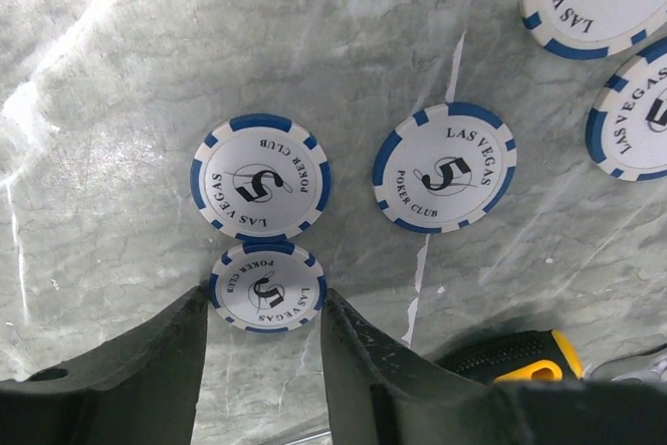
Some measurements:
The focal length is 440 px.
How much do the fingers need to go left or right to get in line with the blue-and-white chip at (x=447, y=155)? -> right by 5.2 centimeters
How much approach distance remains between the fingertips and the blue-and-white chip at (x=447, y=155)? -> roughly 1.5 centimeters
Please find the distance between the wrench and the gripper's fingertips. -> roughly 15.2 centimeters
